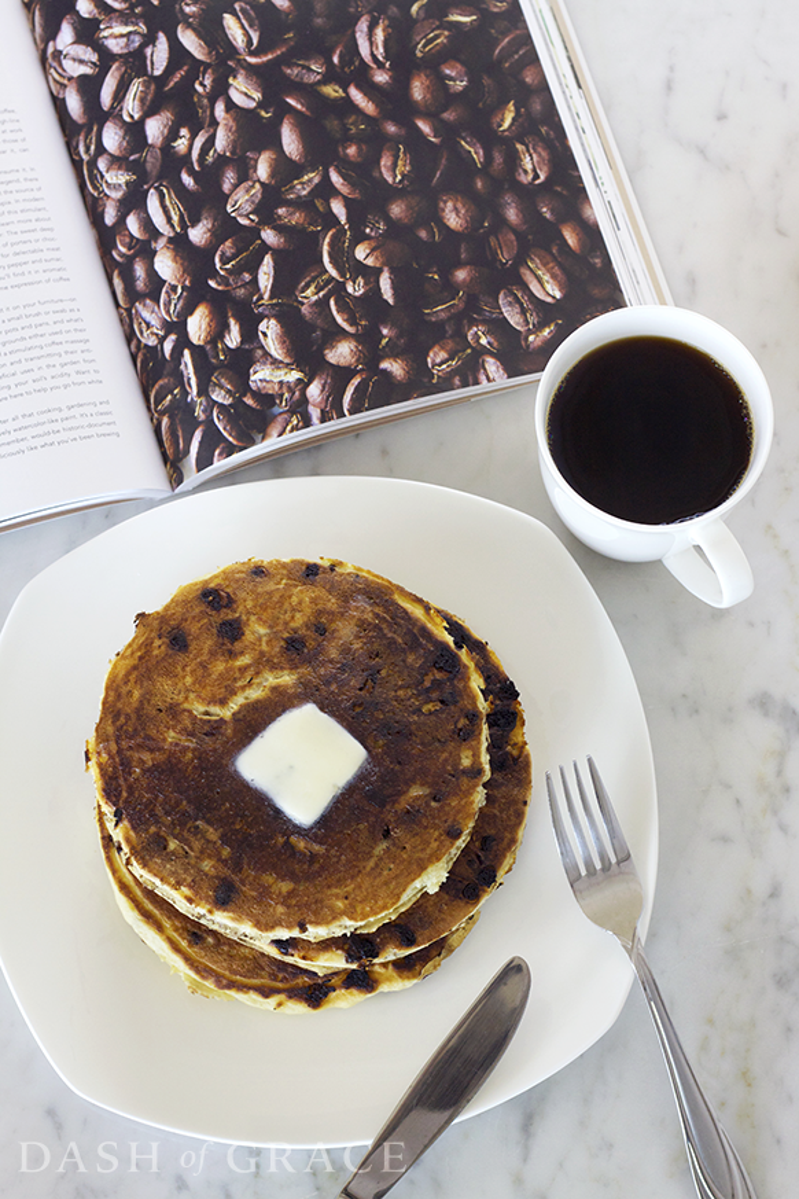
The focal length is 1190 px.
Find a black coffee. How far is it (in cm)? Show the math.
Position in the image: (650, 430)
Opposite edges: (549, 405), (750, 455)
Size in the image = √((750 - 549)² + (455 - 405)²) = 207 px
Real size ≈ 8.0 cm
Distance = focal length · real size / size in the image = 1190 · 8.0 / 207 = 46.0 cm
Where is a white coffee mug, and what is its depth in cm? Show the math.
Position in the image: (678, 539)
Opposite edges: (634, 308), (706, 602)
Size in the image = √((706 - 634)² + (602 - 308)²) = 303 px
Real size ≈ 11.5 cm
Distance = focal length · real size / size in the image = 1190 · 11.5 / 303 = 45.2 cm
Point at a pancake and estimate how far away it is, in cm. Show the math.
Position in the image: (239, 697)
Opposite edges: (99, 795), (486, 702)
Size in the image = √((486 - 99)² + (795 - 702)²) = 398 px
Real size ≈ 15.0 cm
Distance = focal length · real size / size in the image = 1190 · 15.0 / 398 = 44.8 cm
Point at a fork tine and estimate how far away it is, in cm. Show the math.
Position in the image: (608, 815)
Opposite edges: (589, 756), (625, 860)
Size in the image = √((625 - 589)² + (860 - 756)²) = 110 px
Real size ≈ 4.2 cm
Distance = focal length · real size / size in the image = 1190 · 4.2 / 110 = 45.4 cm
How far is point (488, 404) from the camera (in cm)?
53.6
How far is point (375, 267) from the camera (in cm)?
52.6
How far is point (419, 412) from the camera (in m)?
0.533
